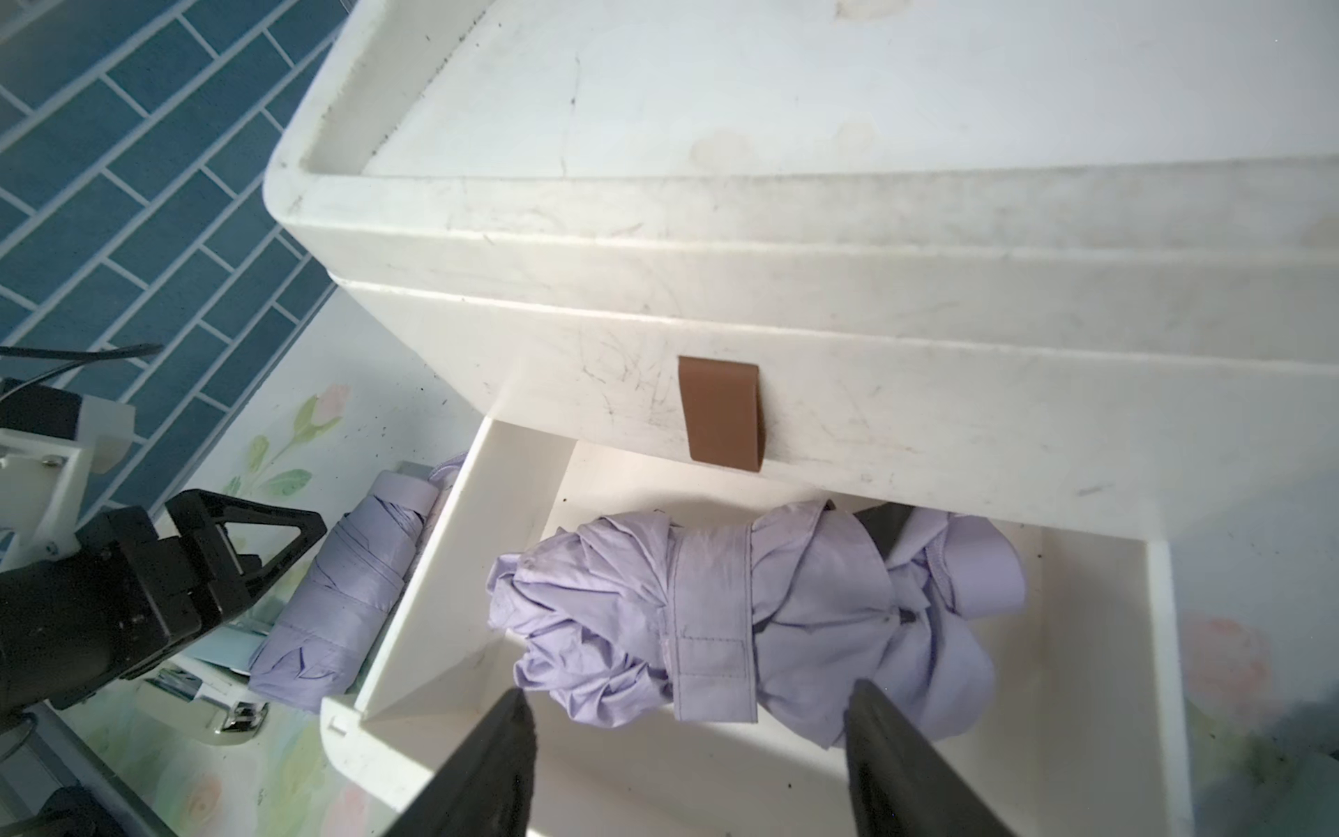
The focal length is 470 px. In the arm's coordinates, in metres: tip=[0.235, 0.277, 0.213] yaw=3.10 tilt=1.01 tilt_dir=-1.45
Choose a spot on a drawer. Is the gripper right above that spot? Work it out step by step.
Drawer: at (1071, 757)
Spot straight below the gripper: (735, 715)
Error right in the picture ≈ 0.109 m
Error up in the picture ≈ -0.010 m
Picture right, in the arm's axes = (cos(yaw), sin(yaw)) = (cos(3.10), sin(3.10)) = (-0.999, 0.042)
Picture up, in the arm's axes = (-sin(yaw), cos(yaw)) = (-0.042, -0.999)
Move = error right × picture right + error up × picture up = 0.109 × (-0.999, 0.042) + (-0.010) × (-0.042, -0.999) = (-0.108, 0.015) m
Goal = tip + move = (0.235, 0.277) + (-0.108, 0.015) = (0.127, 0.292) m
Distance to move = √((-0.108)² + 0.015²) = 0.109 m
Lined up (within 0.02 m)? 0.109 ≥ 0.02, so no
